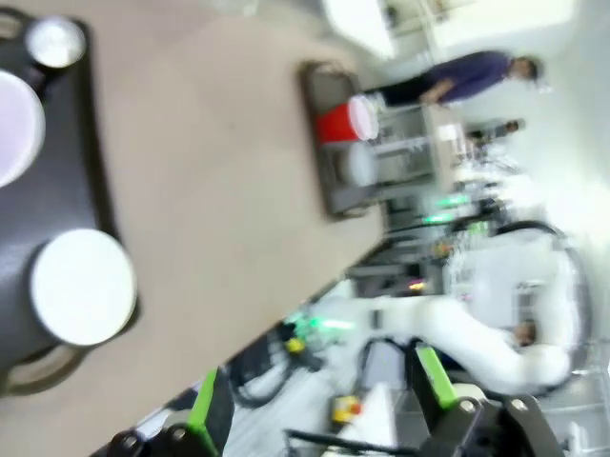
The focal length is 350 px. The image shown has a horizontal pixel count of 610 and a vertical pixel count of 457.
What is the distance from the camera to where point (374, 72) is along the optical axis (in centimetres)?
366.5

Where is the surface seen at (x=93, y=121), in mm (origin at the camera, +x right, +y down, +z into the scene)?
(-247, -132, 338)

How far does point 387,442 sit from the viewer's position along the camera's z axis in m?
1.223

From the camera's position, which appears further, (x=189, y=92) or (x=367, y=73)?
(x=367, y=73)

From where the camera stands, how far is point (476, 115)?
11.865ft

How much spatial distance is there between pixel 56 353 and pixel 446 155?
243.1 cm

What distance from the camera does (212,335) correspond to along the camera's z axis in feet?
1.601

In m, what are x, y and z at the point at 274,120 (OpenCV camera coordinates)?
(-0.060, -0.222, 0.651)

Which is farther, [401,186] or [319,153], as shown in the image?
[401,186]

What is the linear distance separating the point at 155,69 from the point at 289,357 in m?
0.720

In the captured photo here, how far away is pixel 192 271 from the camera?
0.470 metres

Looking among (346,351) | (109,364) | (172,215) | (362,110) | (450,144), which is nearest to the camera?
(109,364)

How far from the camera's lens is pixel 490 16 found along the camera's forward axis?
2745 mm

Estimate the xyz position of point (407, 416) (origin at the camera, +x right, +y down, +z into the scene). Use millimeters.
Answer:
(947, 1683, 2786)

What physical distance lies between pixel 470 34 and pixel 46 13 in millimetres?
3822

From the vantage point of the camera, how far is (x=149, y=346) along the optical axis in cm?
39.8

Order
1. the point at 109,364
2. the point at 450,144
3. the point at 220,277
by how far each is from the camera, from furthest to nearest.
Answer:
1. the point at 450,144
2. the point at 220,277
3. the point at 109,364

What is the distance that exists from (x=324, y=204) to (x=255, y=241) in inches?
9.88

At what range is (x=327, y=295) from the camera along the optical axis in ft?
3.424

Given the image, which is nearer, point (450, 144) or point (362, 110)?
point (362, 110)

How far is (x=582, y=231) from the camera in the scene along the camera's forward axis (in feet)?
9.926

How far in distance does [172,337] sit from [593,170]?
4.282m

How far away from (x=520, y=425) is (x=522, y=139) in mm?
4225
